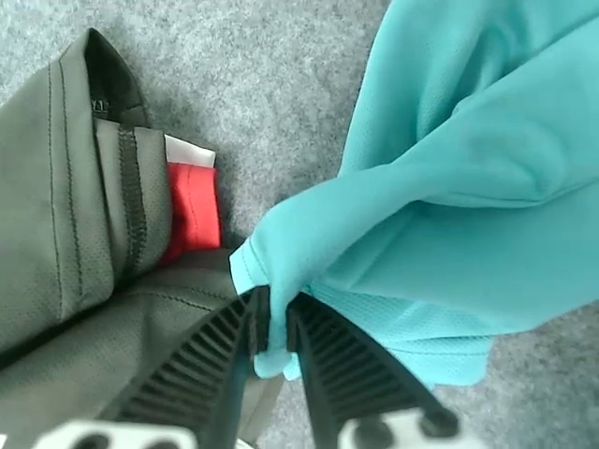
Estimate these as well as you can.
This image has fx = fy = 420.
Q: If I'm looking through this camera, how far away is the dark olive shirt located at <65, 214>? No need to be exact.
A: 16 centimetres.
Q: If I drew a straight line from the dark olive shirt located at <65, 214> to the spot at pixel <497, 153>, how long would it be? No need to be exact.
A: 15 centimetres.
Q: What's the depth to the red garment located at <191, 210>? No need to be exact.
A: 18 centimetres.
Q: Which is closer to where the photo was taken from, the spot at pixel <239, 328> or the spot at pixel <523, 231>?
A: The spot at pixel <239, 328>.
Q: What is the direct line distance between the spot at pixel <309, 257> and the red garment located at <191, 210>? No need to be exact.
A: 8 centimetres.
